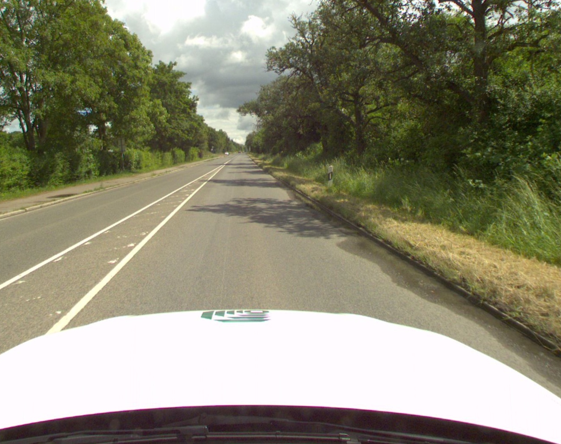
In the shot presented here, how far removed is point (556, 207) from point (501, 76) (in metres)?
7.04

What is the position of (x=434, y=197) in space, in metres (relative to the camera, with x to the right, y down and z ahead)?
(3.55, -0.64, 10.42)

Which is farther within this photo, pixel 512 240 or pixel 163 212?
pixel 163 212

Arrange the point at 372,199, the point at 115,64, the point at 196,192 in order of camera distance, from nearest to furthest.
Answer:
the point at 372,199 → the point at 196,192 → the point at 115,64

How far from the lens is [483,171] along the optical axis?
1130 cm

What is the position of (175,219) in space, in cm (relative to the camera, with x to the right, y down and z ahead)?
(-247, -6, 956)

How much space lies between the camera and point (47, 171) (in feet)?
68.8

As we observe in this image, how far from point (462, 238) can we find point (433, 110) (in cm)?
817

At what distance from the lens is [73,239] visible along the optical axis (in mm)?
7686

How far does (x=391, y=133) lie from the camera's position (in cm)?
1889

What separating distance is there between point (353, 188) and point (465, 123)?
456cm

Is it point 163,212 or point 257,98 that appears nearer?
point 163,212

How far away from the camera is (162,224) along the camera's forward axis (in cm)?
897

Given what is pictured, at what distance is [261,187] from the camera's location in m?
18.2

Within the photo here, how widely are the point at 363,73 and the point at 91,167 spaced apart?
19.1m

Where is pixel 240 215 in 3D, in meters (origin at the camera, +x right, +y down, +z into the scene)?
(-1.05, -0.18, 10.39)

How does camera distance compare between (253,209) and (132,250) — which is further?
(253,209)

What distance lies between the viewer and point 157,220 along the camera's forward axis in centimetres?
964

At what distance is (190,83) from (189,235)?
45.8 metres

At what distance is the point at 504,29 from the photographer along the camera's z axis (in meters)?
9.05

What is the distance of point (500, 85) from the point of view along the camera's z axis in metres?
11.8

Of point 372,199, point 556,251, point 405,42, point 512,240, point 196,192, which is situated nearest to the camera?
point 556,251

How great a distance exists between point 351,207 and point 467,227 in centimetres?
234
